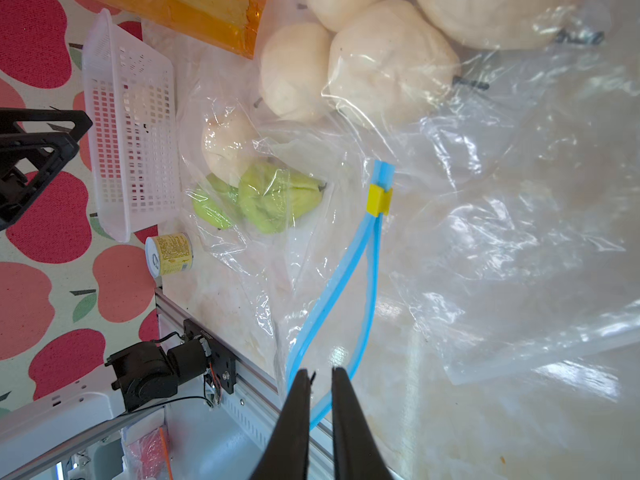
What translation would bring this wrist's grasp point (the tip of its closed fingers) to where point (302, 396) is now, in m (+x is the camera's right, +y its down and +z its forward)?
(-0.005, -0.003, -0.014)

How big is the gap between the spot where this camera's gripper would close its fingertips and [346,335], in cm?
20.0

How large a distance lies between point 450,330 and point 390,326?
0.052 meters

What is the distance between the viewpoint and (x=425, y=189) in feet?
0.695

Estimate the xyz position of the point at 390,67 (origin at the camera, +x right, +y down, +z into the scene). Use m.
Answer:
(0.042, -0.096, 0.157)

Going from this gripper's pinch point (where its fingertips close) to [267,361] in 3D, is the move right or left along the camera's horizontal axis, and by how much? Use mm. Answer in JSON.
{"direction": "left", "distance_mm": 78}

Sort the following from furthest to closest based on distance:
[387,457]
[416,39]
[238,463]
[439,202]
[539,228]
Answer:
[238,463] > [387,457] > [439,202] > [539,228] > [416,39]

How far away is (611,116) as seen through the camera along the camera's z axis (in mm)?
142

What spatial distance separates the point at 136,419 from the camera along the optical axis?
1.376 ft

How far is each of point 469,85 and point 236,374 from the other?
1.618ft

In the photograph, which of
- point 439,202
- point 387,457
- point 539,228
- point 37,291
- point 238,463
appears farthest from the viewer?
point 37,291

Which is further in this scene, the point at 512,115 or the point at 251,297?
the point at 251,297

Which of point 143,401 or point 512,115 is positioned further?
point 143,401

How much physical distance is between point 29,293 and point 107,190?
0.802 ft

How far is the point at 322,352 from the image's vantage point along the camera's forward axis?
31.6 centimetres

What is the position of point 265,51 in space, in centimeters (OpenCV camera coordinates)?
(-4.6, -14.7, 22.0)

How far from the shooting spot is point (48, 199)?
0.557m

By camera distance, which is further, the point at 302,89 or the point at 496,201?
the point at 302,89

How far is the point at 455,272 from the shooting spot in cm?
20.5

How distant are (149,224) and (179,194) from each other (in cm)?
8.4

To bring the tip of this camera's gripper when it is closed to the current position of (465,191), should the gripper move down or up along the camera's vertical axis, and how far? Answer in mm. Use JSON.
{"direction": "up", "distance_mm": 80}

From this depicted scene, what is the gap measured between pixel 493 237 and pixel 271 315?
0.935ft

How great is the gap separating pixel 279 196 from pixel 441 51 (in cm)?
17.2

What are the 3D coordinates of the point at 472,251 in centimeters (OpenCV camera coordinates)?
(11.0, 0.8, 19.6)

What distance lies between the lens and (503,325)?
19.0 cm

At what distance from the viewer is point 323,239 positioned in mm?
291

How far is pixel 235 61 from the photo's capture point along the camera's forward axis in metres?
0.360
